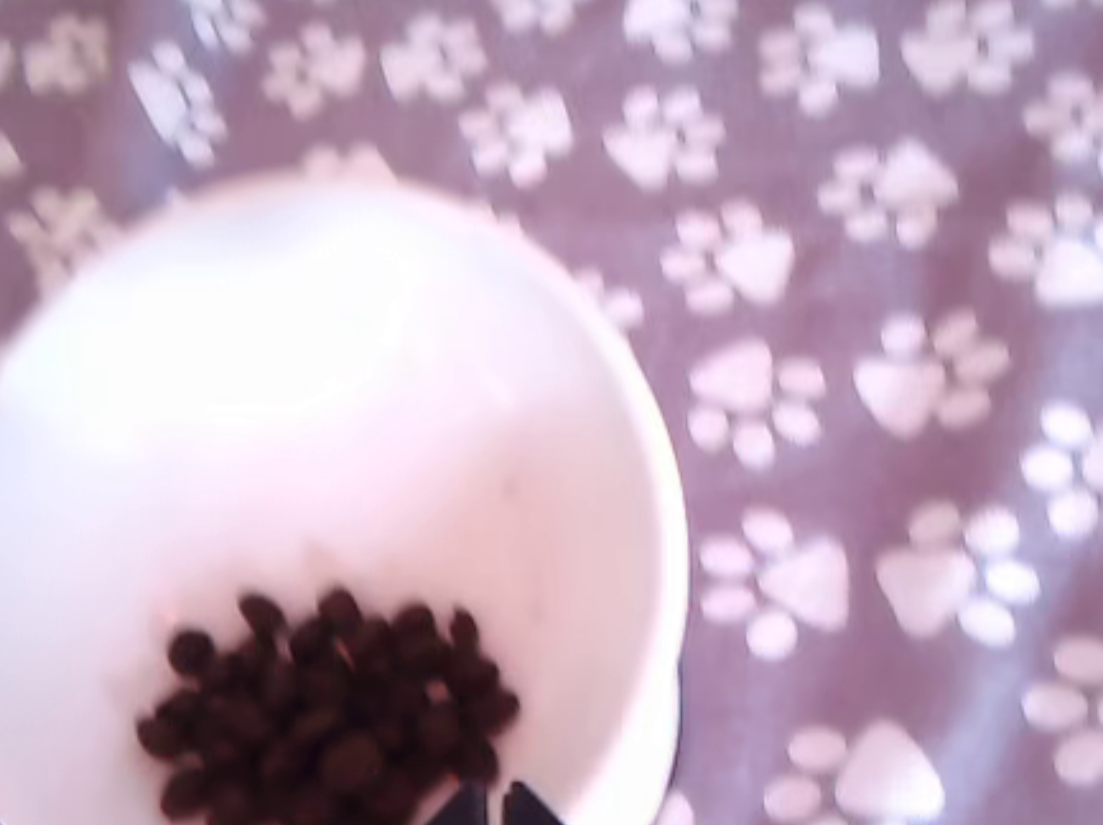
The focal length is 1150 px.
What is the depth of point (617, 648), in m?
0.18
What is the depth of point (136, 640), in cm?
22.2
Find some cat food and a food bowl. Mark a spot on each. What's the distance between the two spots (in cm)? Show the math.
Cat food: pixel (314, 729), depth ≈ 20.8 cm
Food bowl: pixel (309, 385), depth ≈ 22.1 cm
Gap in the image plane ≈ 6.4 cm
Depth gap = 22.1 - 20.8 = 1.3 cm
Total distance = √(gap in the image plane² + depth gap²) = √(6.4² + 1.3²) = 6.5 cm
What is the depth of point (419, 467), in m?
0.22
